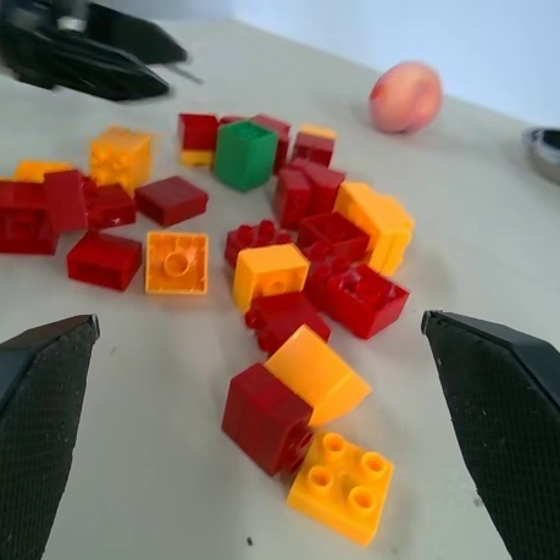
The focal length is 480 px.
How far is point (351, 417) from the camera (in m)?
0.217
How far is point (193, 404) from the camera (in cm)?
21.3
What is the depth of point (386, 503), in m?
0.187
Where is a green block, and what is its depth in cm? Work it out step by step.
Position in the image: (245, 149)
Opposite edges: (239, 189), (251, 120)
Size in pixels = √((251 - 239)² + (189 - 120)²) = 70 px
True size ≈ 5.4 cm
Depth = focal length · true size / size in pixels = 480 · 5.4 / 70 = 37.0 cm
